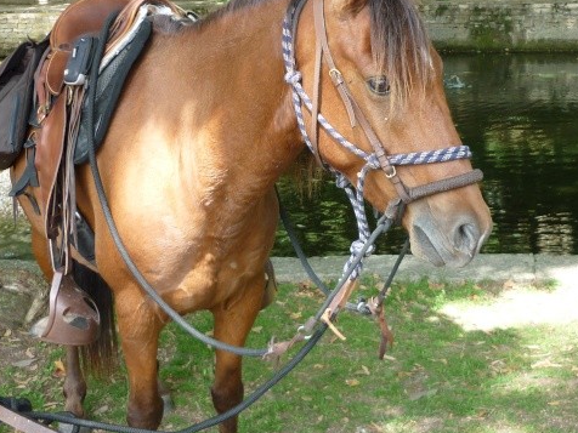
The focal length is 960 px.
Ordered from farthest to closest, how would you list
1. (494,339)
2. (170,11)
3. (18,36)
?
(18,36)
(494,339)
(170,11)

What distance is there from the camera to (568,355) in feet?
16.9

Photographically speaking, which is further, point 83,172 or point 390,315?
point 390,315

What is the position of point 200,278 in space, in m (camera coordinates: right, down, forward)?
(-0.30, 0.21, 3.38)

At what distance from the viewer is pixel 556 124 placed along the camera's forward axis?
13573 millimetres

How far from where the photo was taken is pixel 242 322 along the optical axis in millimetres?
3707

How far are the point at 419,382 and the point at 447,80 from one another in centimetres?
1274

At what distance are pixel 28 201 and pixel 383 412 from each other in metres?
1.97

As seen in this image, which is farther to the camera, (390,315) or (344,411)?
(390,315)

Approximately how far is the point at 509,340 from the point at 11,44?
61.2ft

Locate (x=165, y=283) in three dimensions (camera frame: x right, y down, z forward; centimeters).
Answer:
(-42, 23, 337)

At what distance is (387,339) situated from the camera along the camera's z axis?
3.23 metres

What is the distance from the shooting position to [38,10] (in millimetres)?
22089

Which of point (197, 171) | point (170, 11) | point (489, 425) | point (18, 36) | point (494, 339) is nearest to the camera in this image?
point (197, 171)

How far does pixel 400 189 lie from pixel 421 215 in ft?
0.29

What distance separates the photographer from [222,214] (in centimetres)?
323

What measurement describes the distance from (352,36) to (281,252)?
6.37 m

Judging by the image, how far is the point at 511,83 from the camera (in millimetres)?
16862

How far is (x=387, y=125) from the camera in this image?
261 centimetres

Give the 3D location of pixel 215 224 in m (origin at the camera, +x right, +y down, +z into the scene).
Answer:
(-0.24, 0.03, 3.25)

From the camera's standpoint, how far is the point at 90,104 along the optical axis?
3.48 metres

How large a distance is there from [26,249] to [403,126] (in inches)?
281

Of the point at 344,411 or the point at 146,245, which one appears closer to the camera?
the point at 146,245
